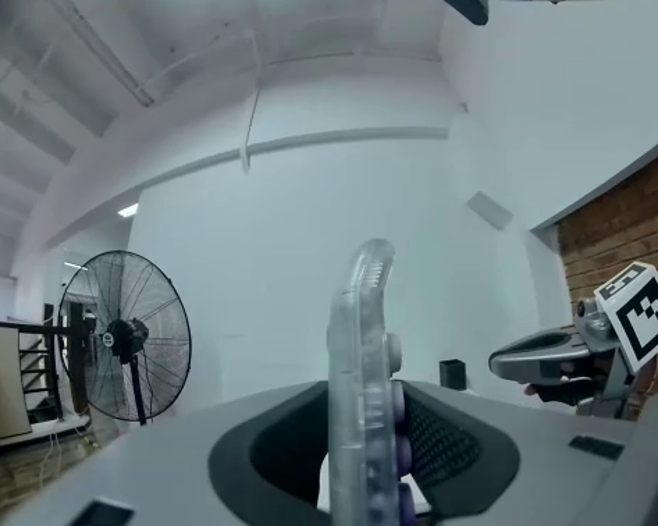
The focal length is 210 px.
The spot at pixel [234, 199] has a depth from the camera of 1267 millimeters.
The segment joining the spot at pixel [399, 184] and the spot at pixel [260, 141] has a length of 937 millimeters.
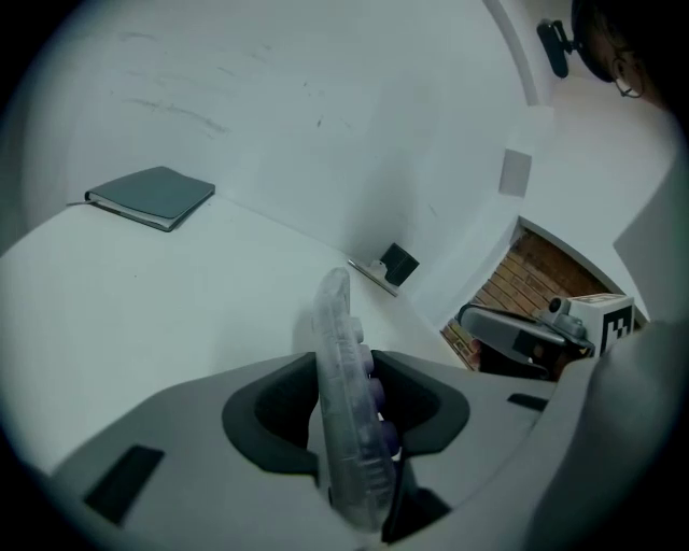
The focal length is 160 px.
The spot at pixel [378, 226] has a depth from the camera of 527 millimeters.
The segment joining the spot at pixel [226, 328] and the spot at pixel [423, 250] has a length of 744 millimeters.
